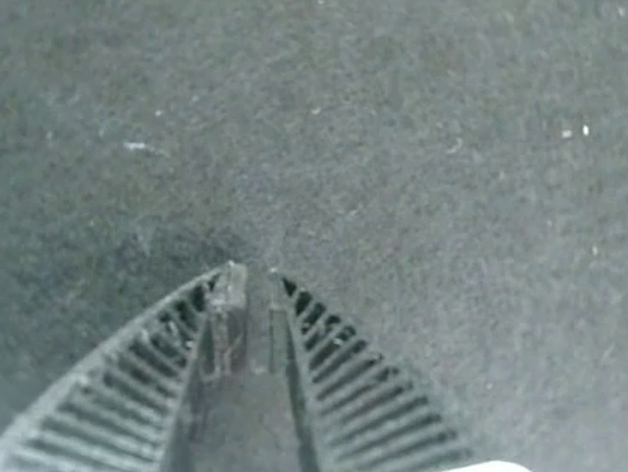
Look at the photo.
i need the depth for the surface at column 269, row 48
14.2 centimetres
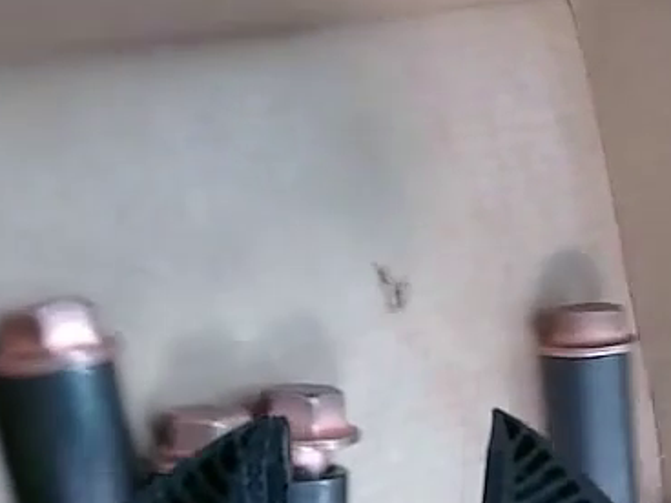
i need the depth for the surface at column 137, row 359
16.9 centimetres
